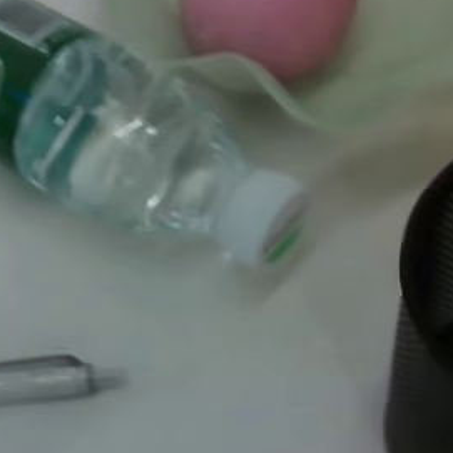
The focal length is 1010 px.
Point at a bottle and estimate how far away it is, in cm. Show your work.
Pixel: (109, 134)
Edge pixels: (51, 194), (127, 53)
Size in the image = √((127 - 51)² + (194 - 53)²) = 160 px
True size ≈ 5.6 cm
Depth = focal length × true size / size in the image = 1010 × 5.6 / 160 = 35.4 cm
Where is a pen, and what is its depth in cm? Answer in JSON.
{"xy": [50, 376], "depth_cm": 35.0}
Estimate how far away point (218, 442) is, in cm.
33.6
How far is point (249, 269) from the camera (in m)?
0.366
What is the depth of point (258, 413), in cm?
33.9
